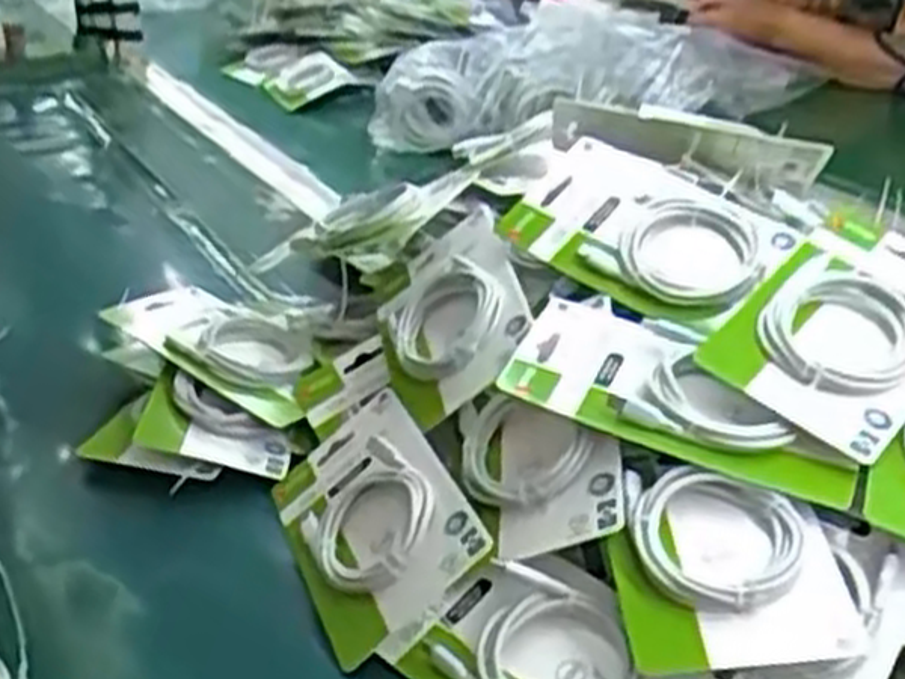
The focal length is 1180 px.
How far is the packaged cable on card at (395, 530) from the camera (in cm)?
66.6
